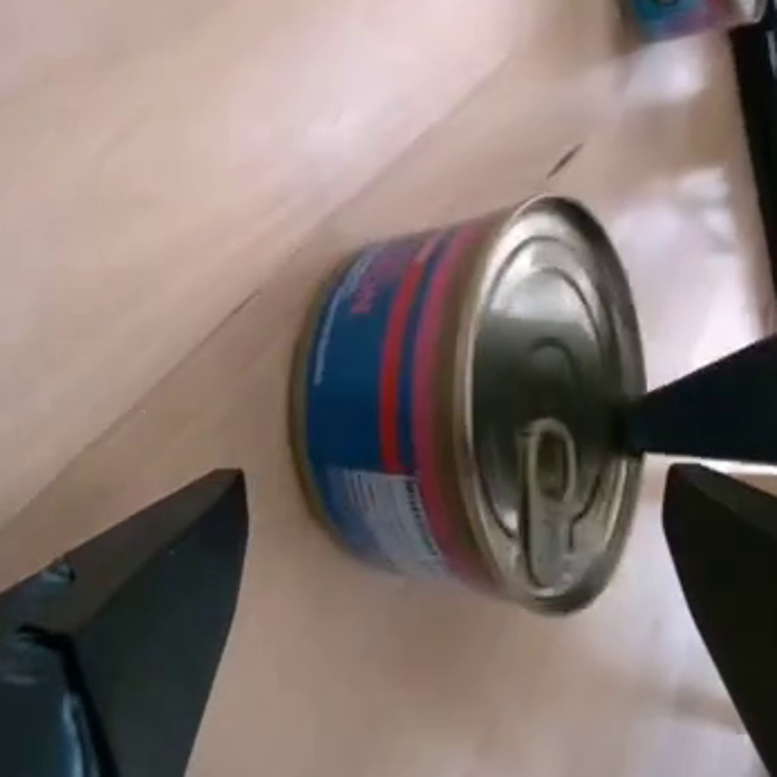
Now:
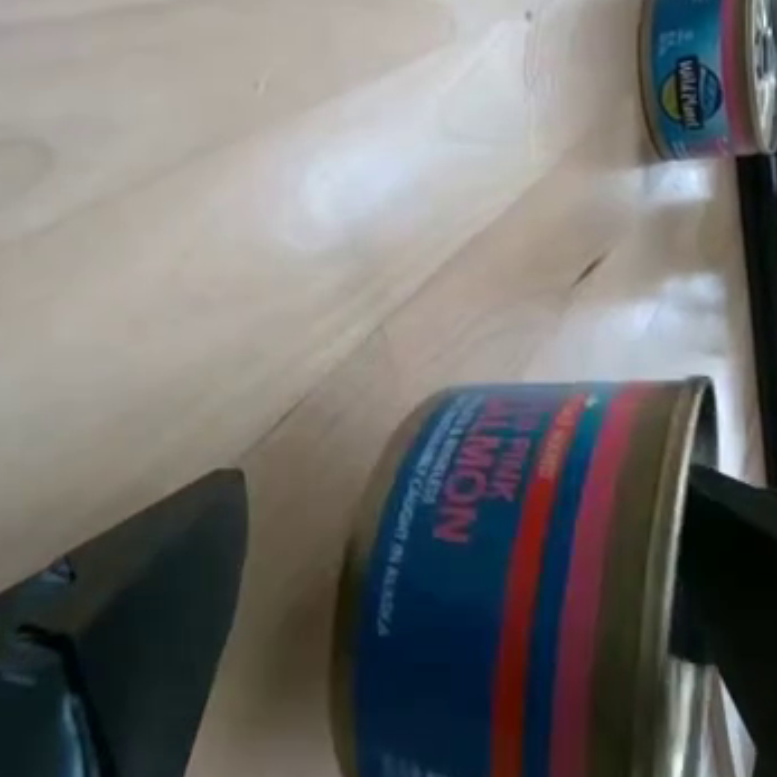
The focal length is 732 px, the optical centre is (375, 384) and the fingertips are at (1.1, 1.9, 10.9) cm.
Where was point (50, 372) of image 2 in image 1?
out of view
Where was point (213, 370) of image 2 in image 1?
[150, 275]
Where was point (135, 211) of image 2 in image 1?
[44, 115]
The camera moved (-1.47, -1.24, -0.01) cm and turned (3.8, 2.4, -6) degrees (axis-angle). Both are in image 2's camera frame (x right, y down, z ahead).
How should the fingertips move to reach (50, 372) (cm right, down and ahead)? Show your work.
In image 1: out of view, so can't triangulate
Depth: about 9.8 cm
Right of the camera = (x - centre x) * depth / focal length = (50 - 375) * 9.8 / 732 = -4.4 cm
Down from the camera = (y - centre y) * depth / focal length = (372 - 384) * 9.8 / 732 = -0.2 cm
Offset = (right, down, depth) - fingertips = (-4.4, -0.2, 9.8) - (1.1, 1.9, 10.9) = (-5.5, -2.1, -1.1) cm
Between the fingers? no
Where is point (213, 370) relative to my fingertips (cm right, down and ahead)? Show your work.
In image 1: (150, 275)
Lens distortion: small
With the camera's turn undone = (150, 275) rotated by (-3.8, -2.4, 6) degrees = (128, 298)
Disparity in x = 128 - 213 = -85 px
Pixels from centre = 128 - 375 = -247 px
Depth = (focal length * move right - pixels from centre * move ahead) / disparity = (732 * (-1.47) - (-247) * (-0.01)) / (-85) = (-1076.04 - 2.47) / (-85) = -1078.51 / (-85) = 12.7 cm
Right of the camera = (x - centre x) * depth / focal length = (213 - 375) * 12.7 / 732 = -2.8 cm
Down from the camera = (y - centre y) * depth / focal length = (370 - 384) * 12.7 / 732 = -0.2 cm
Offset = (right, down, depth) - fingertips = (-2.8, -0.2, 12.7) - (1.1, 1.9, 10.9) = (-3.9, -2.1, 1.8) cm
Between the fingers? no
